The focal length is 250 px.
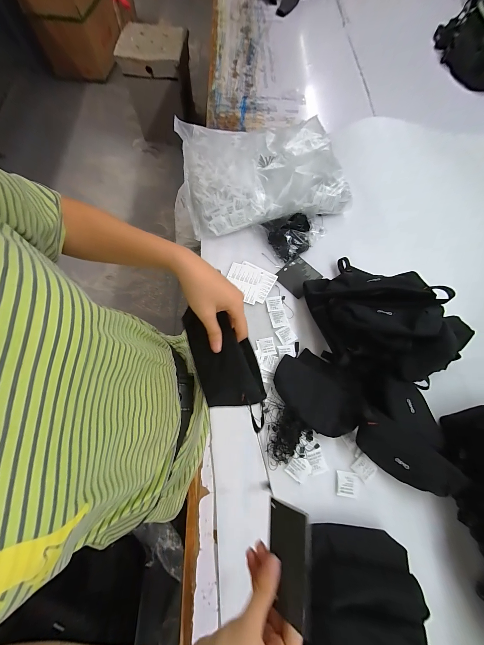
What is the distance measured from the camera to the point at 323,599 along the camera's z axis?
1.188 feet

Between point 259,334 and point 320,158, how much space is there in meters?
0.546

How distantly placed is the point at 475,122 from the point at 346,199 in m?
1.106

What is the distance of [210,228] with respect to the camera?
0.641 metres

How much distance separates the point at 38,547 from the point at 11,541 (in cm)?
1.8

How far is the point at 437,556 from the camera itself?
44.4 centimetres

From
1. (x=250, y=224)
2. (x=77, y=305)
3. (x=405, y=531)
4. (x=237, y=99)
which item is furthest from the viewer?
(x=237, y=99)

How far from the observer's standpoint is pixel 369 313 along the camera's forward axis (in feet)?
1.566

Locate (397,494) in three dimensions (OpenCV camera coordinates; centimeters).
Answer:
(29.7, 32.9, 46.9)

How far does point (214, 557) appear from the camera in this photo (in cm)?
42.5

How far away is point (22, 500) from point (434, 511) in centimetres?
63.5

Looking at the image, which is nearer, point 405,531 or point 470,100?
point 405,531

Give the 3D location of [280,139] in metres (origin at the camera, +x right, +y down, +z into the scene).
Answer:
(0.112, -0.539, 0.724)

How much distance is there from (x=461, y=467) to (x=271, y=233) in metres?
0.618

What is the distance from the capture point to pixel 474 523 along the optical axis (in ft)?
1.475

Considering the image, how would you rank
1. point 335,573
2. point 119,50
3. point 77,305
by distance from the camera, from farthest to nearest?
point 119,50
point 335,573
point 77,305

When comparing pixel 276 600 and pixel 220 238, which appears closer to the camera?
pixel 276 600

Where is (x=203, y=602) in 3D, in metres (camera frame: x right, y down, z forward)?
(-0.063, 0.461, 0.403)

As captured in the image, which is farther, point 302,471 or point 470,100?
point 470,100

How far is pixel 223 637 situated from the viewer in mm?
217

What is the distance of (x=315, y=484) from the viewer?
0.471m

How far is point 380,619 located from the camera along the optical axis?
1.169 ft

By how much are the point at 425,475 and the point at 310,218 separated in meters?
0.621
